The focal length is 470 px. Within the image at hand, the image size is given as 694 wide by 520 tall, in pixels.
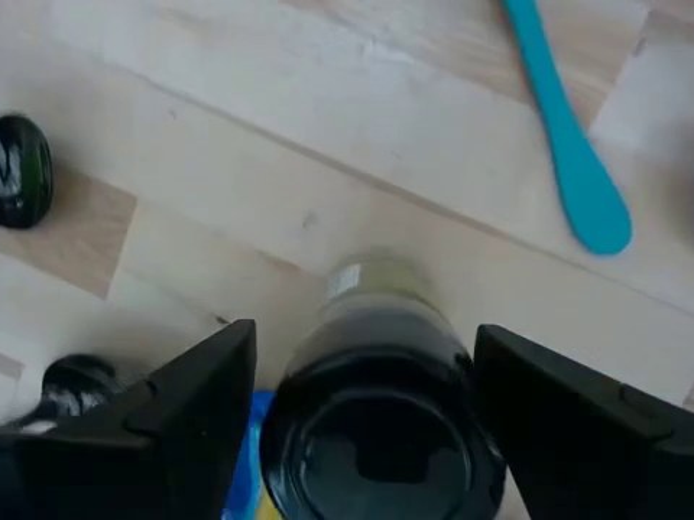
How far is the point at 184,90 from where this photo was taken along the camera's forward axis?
17.6cm

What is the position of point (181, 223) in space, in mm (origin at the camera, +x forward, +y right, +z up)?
(185, -66, 15)

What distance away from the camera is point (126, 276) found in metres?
0.190

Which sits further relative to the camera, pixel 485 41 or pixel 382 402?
pixel 485 41

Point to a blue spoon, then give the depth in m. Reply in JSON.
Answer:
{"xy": [566, 132], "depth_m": 0.168}

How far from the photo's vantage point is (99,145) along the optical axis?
0.594 feet

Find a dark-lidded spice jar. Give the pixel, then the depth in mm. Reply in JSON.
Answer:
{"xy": [375, 421], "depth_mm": 80}

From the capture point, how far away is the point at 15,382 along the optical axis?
0.201m

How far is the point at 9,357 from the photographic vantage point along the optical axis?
0.200 meters

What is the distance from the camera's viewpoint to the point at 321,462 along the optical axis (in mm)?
82

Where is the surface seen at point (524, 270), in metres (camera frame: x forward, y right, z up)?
(0.181, 0.067, -0.004)

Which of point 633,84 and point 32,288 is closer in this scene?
point 633,84

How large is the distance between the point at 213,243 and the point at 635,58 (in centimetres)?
16.6

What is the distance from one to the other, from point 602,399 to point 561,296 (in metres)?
0.121

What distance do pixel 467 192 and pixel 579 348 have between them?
7.5 centimetres

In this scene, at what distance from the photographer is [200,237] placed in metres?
0.185

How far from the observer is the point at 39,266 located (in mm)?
191

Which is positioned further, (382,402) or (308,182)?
(308,182)

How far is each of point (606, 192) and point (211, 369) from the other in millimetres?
154
